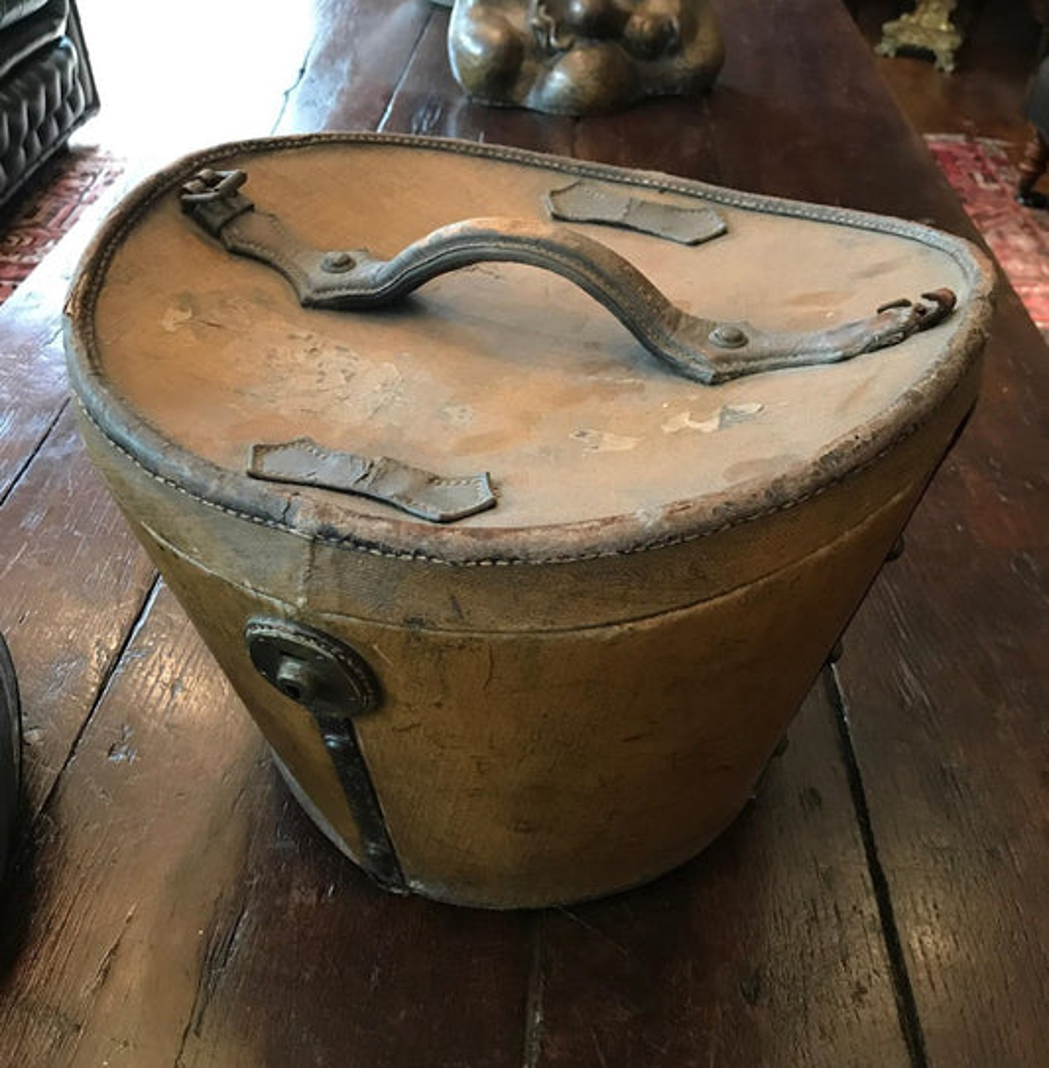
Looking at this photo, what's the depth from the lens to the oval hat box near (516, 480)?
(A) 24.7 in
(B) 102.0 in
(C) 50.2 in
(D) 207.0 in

A

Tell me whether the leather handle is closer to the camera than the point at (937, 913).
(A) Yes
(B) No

A

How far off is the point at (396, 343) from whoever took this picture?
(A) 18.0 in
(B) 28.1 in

B

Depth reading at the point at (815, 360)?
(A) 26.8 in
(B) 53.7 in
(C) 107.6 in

A

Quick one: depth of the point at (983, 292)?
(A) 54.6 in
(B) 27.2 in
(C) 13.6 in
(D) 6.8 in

B

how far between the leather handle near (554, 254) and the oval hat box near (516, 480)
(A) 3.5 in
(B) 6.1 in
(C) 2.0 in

A

